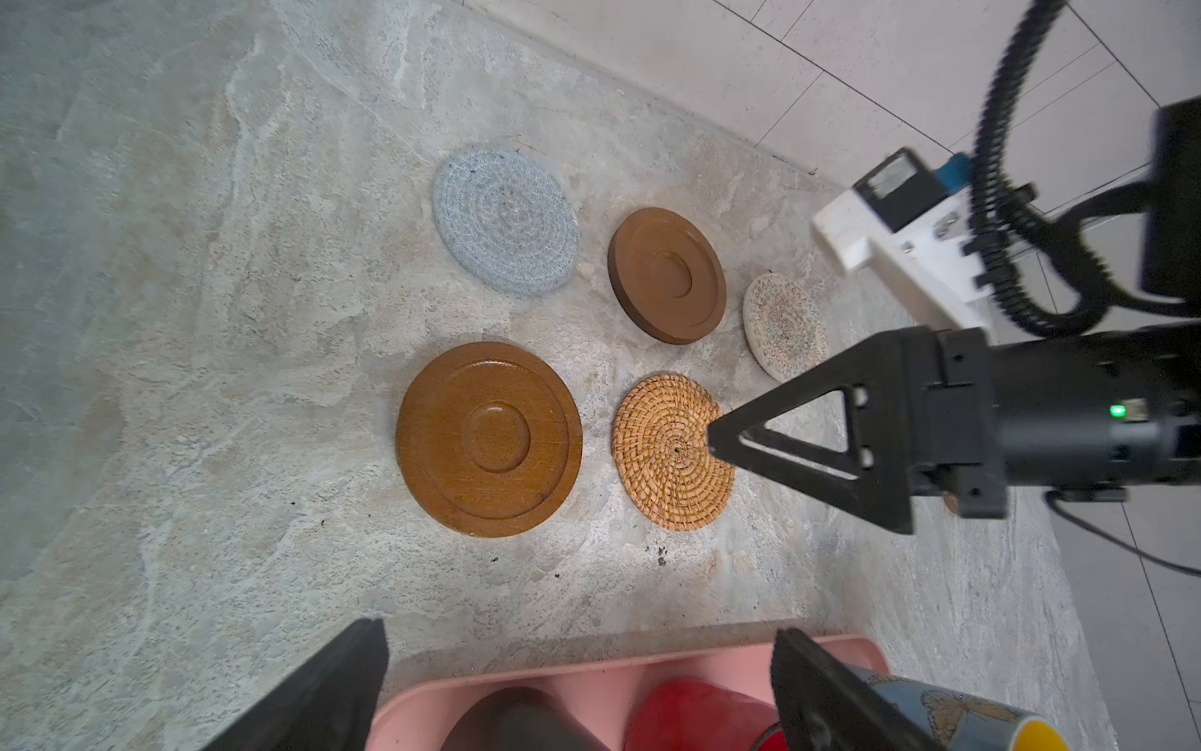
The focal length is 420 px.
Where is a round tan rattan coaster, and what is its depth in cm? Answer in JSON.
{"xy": [670, 448], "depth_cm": 30.7}
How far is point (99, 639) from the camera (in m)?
0.17
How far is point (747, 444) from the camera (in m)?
0.19
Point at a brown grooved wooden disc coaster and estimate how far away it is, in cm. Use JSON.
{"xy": [488, 439], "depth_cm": 25.1}
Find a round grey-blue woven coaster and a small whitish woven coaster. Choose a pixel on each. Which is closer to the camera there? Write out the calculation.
Round grey-blue woven coaster: at (505, 221), depth ≈ 29.3 cm
Small whitish woven coaster: at (782, 329), depth ≈ 38.9 cm
Depths: 29.3 < 38.9
Answer: round grey-blue woven coaster
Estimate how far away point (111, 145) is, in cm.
21.5
